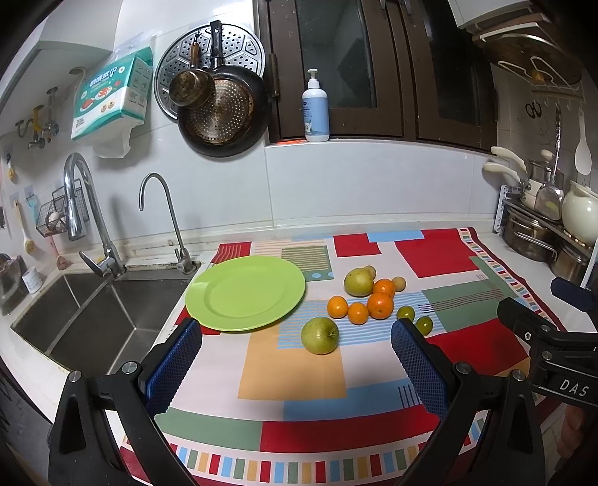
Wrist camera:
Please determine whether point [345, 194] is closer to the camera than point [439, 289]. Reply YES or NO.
NO
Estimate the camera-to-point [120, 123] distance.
354 mm
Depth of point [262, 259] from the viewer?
494 mm
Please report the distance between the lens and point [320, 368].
265 mm
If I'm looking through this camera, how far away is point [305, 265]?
492 mm
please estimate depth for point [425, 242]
519 mm
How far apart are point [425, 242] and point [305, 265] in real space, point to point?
316 mm
